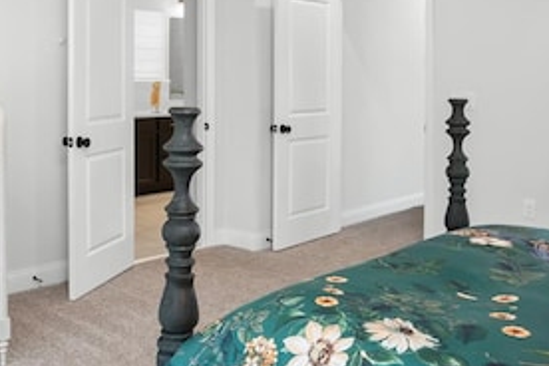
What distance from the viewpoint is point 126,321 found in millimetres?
3296

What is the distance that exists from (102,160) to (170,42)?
368 centimetres

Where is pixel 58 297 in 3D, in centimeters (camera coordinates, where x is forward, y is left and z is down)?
(362, 121, 63)

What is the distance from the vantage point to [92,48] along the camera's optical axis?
352 cm

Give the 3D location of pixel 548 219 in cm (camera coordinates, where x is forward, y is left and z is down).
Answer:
(432, -168, 20)

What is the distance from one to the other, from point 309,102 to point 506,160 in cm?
139

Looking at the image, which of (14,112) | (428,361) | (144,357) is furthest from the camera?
(14,112)

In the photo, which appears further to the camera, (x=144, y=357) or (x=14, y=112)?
(x=14, y=112)

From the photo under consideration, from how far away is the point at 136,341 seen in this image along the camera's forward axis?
305 cm

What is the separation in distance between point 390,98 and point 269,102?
1734 mm

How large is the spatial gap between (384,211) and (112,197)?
301 cm

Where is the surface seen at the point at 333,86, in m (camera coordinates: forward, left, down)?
(5.08, -0.45, -0.77)

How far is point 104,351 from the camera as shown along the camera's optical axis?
9.61 feet

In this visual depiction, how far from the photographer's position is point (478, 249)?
212 cm

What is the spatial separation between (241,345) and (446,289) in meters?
0.56

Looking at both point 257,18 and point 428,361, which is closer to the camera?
point 428,361

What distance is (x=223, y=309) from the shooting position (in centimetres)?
348

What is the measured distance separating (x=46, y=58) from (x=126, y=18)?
21.7 inches

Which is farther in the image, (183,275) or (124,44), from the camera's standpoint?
(124,44)

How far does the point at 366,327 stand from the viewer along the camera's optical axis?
4.75 ft

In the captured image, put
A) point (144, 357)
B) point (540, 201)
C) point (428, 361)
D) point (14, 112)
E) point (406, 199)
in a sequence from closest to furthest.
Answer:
1. point (428, 361)
2. point (144, 357)
3. point (14, 112)
4. point (540, 201)
5. point (406, 199)

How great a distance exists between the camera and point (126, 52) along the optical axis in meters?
3.88

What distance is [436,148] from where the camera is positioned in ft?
15.5
